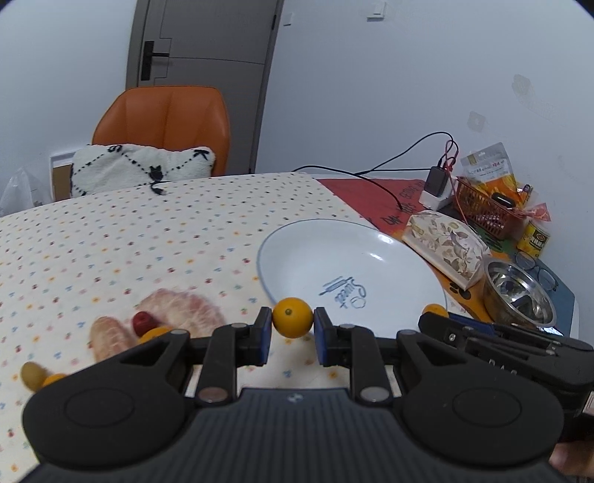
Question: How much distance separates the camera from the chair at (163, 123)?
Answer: The chair at (163, 123) sits about 77.0 cm away.

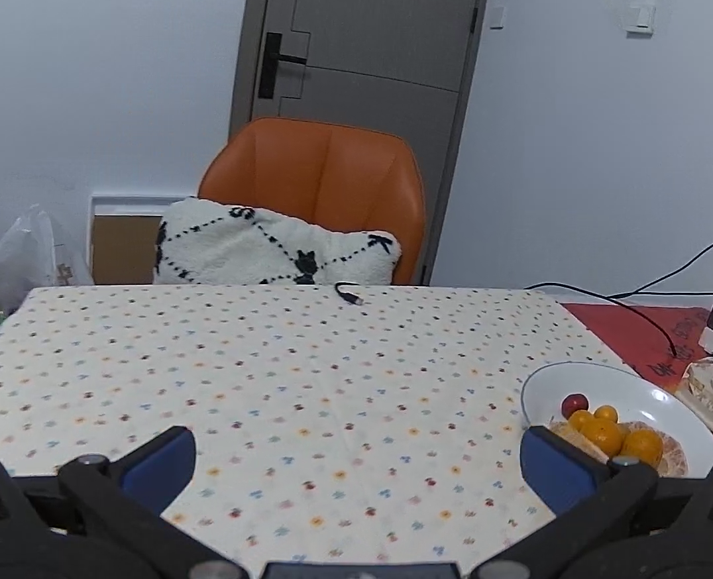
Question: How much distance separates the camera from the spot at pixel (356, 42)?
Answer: The spot at pixel (356, 42) sits about 159.9 cm away.

